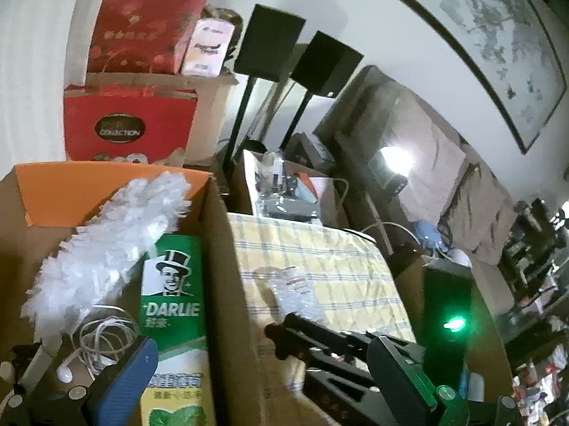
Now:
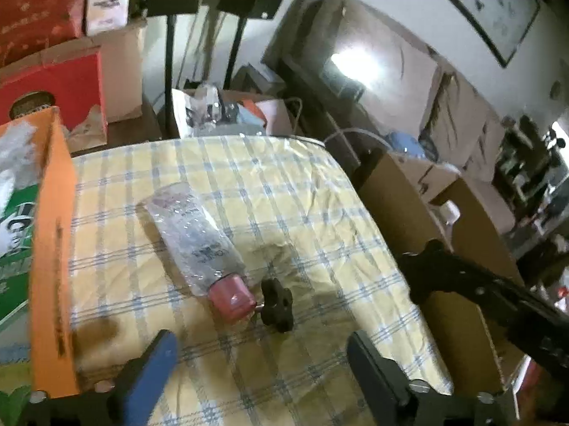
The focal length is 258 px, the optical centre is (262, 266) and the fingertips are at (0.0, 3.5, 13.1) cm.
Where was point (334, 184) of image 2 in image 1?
[381, 278]
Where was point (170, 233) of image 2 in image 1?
[287, 303]
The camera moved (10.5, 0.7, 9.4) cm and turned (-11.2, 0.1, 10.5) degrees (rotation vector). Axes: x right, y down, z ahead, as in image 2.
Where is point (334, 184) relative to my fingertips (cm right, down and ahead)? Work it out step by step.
Same point in image 1: (381, 278)
Lens distortion: too large to triangulate
Estimated depth ~ 30.9 cm
Right of the camera ~ 9.2 cm
Down from the camera ~ -10.5 cm
From the fingertips = (right, down, depth) - fingertips = (9.2, -10.5, 30.9) - (0.0, 3.5, 13.1) = (9.2, -14.0, 17.8) cm
Is that point where the fingertips would close? no
